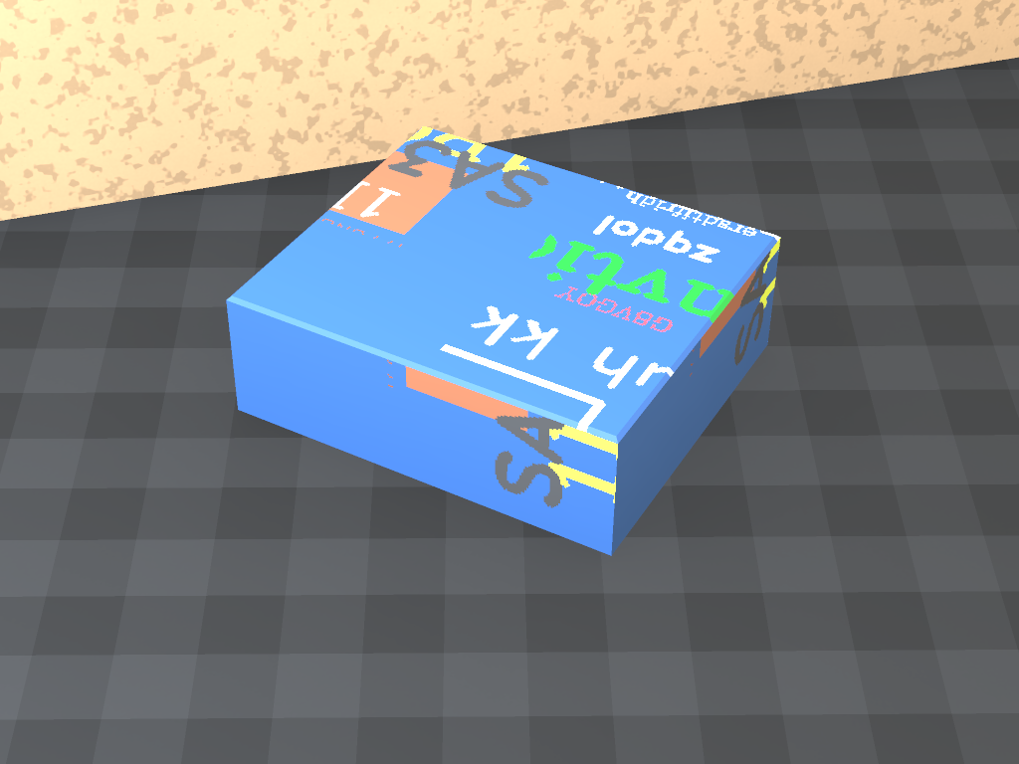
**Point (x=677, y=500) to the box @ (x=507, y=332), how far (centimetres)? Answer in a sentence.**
From point (x=677, y=500) to the box @ (x=507, y=332) it is 4.6 cm.

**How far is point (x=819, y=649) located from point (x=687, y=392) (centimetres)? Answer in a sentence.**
distance from point (x=819, y=649) to point (x=687, y=392) is roughly 5.5 cm

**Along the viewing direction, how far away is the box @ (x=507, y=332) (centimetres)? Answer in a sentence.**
The estimated depth of the box @ (x=507, y=332) from the camera is 35.0 cm.

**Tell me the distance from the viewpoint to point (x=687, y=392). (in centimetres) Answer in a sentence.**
In this image, the depth of point (x=687, y=392) is roughly 35.4 cm.

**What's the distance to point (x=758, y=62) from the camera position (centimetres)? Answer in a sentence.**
The depth of point (x=758, y=62) is 45.9 cm.

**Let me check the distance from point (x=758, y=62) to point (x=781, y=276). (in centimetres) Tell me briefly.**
Straight-line distance, point (x=758, y=62) to point (x=781, y=276): 7.1 cm.

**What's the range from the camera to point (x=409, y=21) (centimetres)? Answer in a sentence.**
The z-distance from the camera to point (x=409, y=21) is 42.3 cm.

